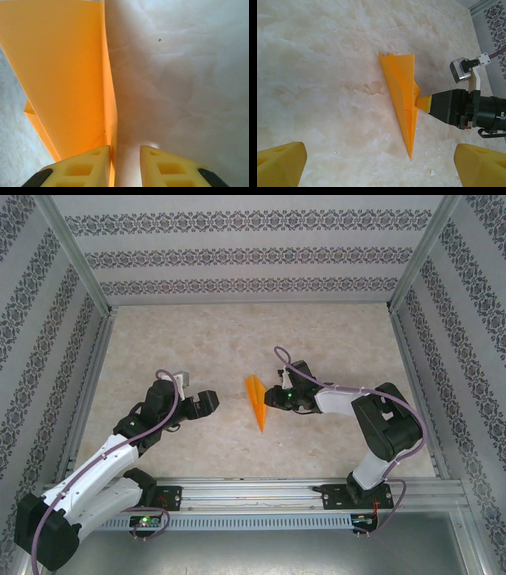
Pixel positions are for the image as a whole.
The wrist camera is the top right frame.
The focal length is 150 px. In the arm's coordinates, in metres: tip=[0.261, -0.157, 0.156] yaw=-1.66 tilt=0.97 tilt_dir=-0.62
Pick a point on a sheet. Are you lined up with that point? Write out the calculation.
Sheet: at (403, 93)
Going straight down, the gripper lands at: (315, 148)
Error right in the image ≈ 0.123 m
Error up in the image ≈ 0.092 m
Image right, in the arm's axes = (cos(yaw), sin(yaw)) = (cos(-1.66), sin(-1.66)) = (-0.089, -0.996)
Image up, in the arm's axes = (-sin(yaw), cos(yaw)) = (0.996, -0.089)
Move = error right × image right + error up × image up = 0.123 × (-0.089, -0.996) + 0.092 × (0.996, -0.089) = (0.081, -0.131) m
Target = tip + move = (0.261, -0.157) + (0.081, -0.131) = (0.342, -0.288) m
Distance to move = √(0.081² + (-0.131)²) = 0.154 m
Lined up (within 0.02 m)? 0.154 ≥ 0.02, so no
